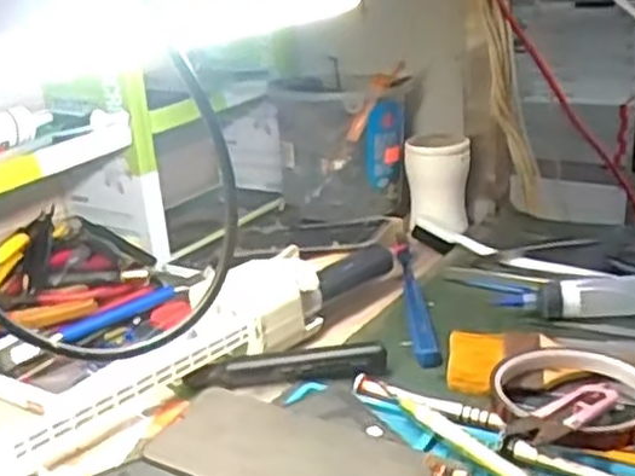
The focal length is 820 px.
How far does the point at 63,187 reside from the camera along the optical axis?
688 mm

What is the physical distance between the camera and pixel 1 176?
610 mm

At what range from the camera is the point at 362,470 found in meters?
0.395

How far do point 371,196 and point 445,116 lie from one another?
15.6 cm

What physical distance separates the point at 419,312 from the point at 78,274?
0.244 meters

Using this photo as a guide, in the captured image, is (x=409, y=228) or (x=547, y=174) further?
(x=547, y=174)

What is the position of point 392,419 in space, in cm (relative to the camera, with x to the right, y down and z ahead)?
(4.0, 9.7, 44.2)

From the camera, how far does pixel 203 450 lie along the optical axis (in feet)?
1.341

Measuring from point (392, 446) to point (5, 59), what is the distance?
0.352 metres

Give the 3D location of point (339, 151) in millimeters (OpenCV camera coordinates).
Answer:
(18, -73, 695)

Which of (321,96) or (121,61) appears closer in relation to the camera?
(121,61)

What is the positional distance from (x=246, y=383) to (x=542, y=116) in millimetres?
809

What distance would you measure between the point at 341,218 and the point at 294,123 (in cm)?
9.0

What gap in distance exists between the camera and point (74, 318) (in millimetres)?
560

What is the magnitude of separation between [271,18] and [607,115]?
89.0 centimetres

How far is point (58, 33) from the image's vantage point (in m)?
0.519

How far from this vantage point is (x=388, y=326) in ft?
1.802

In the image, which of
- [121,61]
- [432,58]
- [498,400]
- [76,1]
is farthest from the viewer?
[432,58]

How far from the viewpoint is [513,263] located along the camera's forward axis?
2.070ft

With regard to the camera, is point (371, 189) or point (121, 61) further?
point (371, 189)

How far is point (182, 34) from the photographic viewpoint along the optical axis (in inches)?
20.20

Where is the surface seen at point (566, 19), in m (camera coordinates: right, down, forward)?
(0.349, -0.306, 1.166)

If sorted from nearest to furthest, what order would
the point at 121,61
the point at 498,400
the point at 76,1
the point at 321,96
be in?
the point at 498,400
the point at 76,1
the point at 121,61
the point at 321,96
